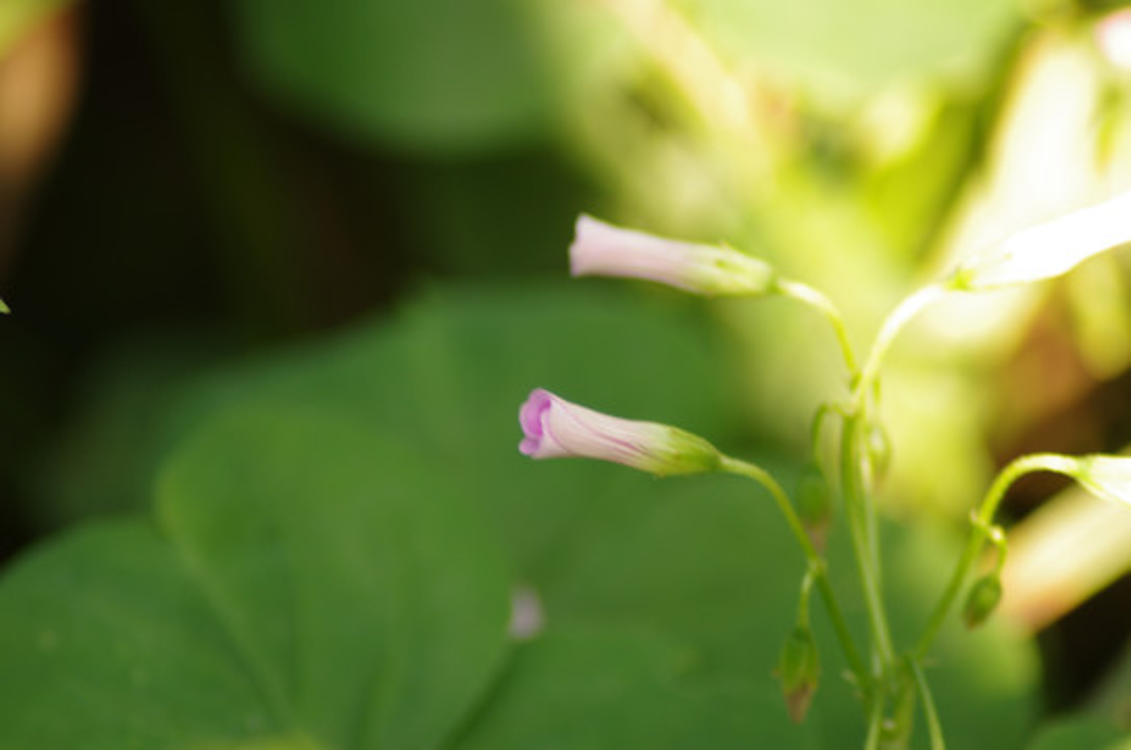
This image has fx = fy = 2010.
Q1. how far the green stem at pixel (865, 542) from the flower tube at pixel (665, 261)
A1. Approx. 24 millimeters

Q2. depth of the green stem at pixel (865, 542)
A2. Approx. 135 millimeters

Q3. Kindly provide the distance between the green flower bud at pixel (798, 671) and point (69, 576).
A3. Approx. 57 millimeters

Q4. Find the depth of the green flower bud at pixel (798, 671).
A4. Approx. 135 millimeters

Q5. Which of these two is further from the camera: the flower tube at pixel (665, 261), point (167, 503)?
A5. Point (167, 503)

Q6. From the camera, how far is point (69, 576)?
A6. Approx. 154 millimeters

